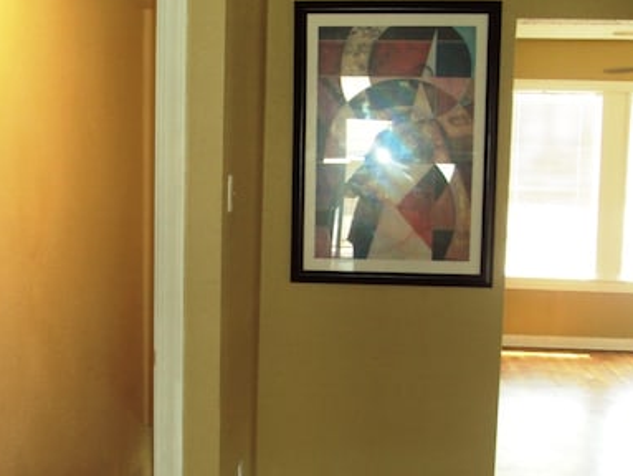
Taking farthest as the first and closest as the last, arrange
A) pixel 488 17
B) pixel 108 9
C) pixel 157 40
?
1. pixel 108 9
2. pixel 488 17
3. pixel 157 40

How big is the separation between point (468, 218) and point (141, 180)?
2.50 meters

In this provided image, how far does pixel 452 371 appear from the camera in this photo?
4.09 metres

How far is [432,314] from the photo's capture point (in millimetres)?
4080

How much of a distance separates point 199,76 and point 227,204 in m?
0.39

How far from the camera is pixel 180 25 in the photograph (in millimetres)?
2912

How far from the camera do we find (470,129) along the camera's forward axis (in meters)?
4.03

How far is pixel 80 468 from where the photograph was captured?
193 inches

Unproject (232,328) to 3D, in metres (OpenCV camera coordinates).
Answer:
(-0.27, 0.29, 3.25)

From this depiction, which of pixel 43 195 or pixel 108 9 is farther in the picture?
pixel 108 9

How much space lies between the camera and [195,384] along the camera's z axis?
2.99 metres

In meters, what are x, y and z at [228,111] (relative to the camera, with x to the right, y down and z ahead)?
(-0.26, -0.38, 3.03)

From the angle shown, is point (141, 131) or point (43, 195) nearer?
point (43, 195)

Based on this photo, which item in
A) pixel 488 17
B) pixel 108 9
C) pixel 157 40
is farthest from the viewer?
pixel 108 9

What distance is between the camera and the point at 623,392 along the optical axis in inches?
290

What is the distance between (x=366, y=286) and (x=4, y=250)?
4.84 ft

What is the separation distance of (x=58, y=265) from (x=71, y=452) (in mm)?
947

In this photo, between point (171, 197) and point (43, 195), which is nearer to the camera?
point (171, 197)

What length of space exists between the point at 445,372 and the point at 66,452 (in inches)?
75.4

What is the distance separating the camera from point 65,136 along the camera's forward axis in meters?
4.68

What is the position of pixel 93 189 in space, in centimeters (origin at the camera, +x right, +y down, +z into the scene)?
(-113, -25, 506)

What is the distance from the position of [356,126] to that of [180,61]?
4.17 feet

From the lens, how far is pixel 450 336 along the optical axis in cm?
408
